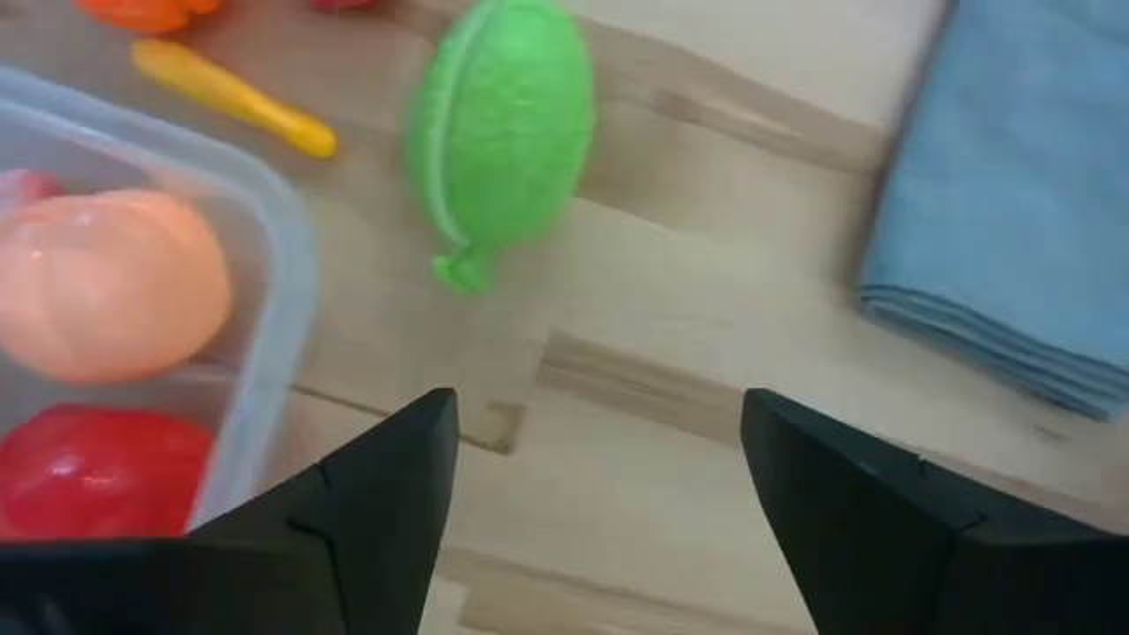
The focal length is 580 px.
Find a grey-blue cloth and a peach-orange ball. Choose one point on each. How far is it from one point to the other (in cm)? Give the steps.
Grey-blue cloth: pixel (997, 256), depth ≈ 18.8 cm
Peach-orange ball: pixel (115, 284), depth ≈ 13.3 cm
Offset in the image plane ≈ 24.8 cm
Depth offset = 18.8 − 13.3 = 5.5 cm
Distance = √(offset in the image plane² + depth offset²) = √(24.8² + 5.5²) = 25.4 cm
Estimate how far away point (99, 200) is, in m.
0.138
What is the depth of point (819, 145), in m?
0.197
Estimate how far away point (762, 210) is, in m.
0.196
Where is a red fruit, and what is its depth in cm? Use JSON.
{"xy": [99, 464], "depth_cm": 13.2}
